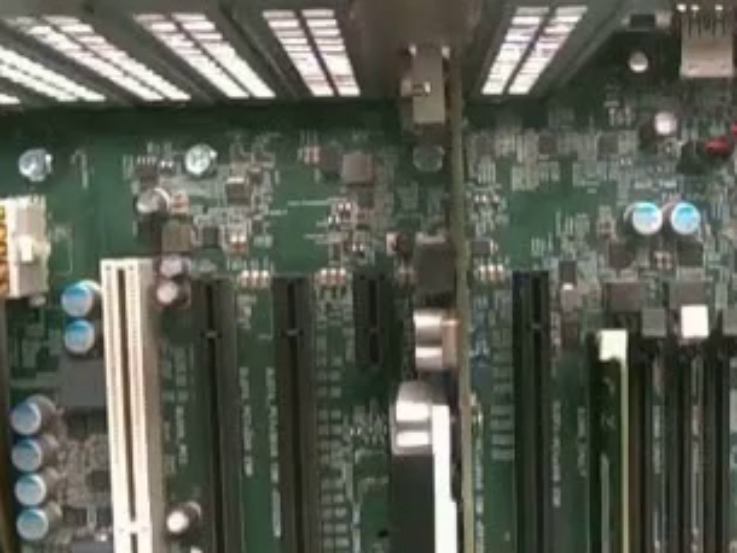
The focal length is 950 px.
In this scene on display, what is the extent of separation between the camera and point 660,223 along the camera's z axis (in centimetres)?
24.5

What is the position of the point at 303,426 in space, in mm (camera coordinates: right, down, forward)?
(-16, 39, 249)

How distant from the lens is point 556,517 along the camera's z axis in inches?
9.72

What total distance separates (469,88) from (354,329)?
0.069 m

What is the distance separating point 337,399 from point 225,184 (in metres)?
0.063

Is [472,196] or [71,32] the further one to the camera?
[472,196]

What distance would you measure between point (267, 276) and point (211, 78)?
5.8 centimetres

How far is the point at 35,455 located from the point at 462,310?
0.421 feet

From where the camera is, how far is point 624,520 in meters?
0.218

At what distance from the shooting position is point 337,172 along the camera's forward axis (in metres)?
0.250

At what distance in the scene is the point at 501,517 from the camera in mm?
248

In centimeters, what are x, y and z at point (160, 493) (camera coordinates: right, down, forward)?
(-5.3, 5.7, 25.0)

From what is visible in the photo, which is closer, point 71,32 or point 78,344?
point 71,32

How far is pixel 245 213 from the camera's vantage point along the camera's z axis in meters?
0.251

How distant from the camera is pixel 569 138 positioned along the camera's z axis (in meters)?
0.246

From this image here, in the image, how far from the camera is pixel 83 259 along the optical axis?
25.4 cm

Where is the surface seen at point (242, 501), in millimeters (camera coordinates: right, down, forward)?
(-33, 59, 253)

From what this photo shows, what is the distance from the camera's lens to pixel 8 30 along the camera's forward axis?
165 millimetres

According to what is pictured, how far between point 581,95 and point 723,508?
0.116 metres

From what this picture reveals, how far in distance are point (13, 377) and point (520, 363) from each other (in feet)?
0.433
